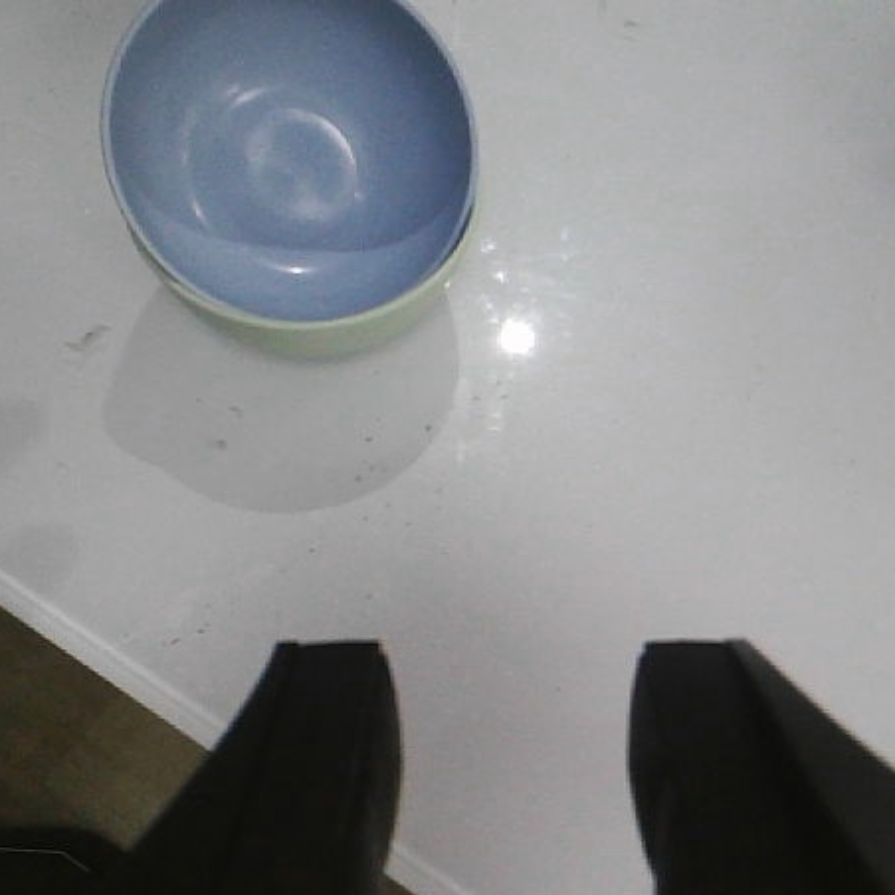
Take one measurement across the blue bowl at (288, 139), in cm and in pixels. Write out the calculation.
True size ~ 13.3 cm
Edge pixels: (105, 161), (474, 161)
Apparent size = 474 - 105 = 369 px
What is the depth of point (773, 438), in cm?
40.5
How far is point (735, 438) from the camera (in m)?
0.40
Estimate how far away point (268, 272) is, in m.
0.41
